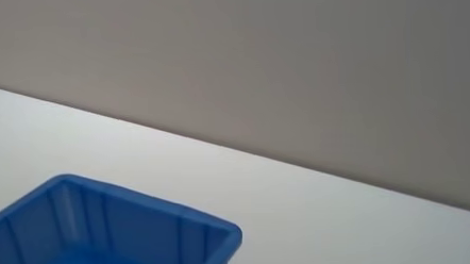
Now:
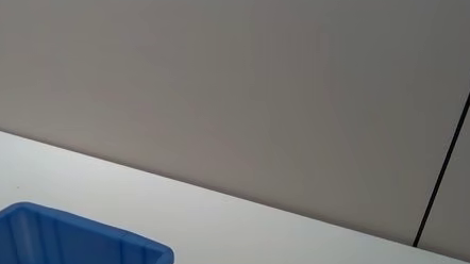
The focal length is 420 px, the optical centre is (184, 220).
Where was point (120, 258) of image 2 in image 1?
[178, 236]
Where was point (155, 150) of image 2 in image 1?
[200, 114]
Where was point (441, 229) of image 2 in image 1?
out of view
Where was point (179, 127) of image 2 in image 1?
[227, 87]
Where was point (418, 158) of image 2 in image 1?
out of view
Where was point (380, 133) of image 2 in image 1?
out of view
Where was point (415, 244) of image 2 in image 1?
out of view
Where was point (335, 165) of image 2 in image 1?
[411, 127]
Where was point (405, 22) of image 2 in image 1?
out of view
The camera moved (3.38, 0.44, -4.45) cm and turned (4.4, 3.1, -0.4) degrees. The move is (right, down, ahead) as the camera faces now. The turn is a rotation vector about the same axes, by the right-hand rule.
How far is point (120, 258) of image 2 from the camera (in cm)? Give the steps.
Match in image 1: (178, 236)
Lens distortion: small
Corrected for the turn = (178, 236) rotated by (-4.4, -3.1, 0.4) degrees = (155, 268)
Parallax in x = 155 - 120 = 35 px
Pixels from centre = 155 - 184 = -29 px
Depth = (focal length * move right - pixels from centre * move ahead) / parallax = (420 * 3.38 - (-29) * (-4.45)) / 35 = (1419.6 - 129.05) / 35 = 1290.55 / 35 = 36.9 cm
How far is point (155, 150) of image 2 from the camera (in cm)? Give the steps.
Match in image 1: (200, 114)
Lens distortion: small
Corrected for the turn = (200, 114) rotated by (-4.4, -3.1, 0.4) degrees = (178, 148)
Parallax in x = 178 - 155 = 23 px
Pixels from centre = 178 - 184 = -6 px
Depth = (focal length * move right - pixels from centre * move ahead) / parallax = (420 * 3.38 - (-6) * (-4.45)) / 23 = (1419.6 - 26.7) / 23 = 1392.9 / 23 = 60.6 cm
